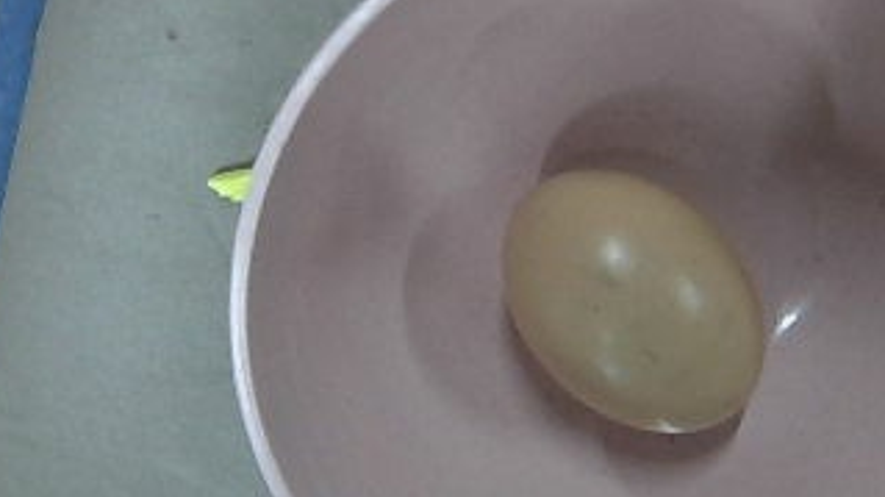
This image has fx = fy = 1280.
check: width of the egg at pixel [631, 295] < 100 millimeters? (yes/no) Yes.
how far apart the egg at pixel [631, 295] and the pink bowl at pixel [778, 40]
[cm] 5.6 centimeters.
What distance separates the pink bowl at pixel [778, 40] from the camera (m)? 0.243 meters.
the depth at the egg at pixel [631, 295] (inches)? 9.4 inches.
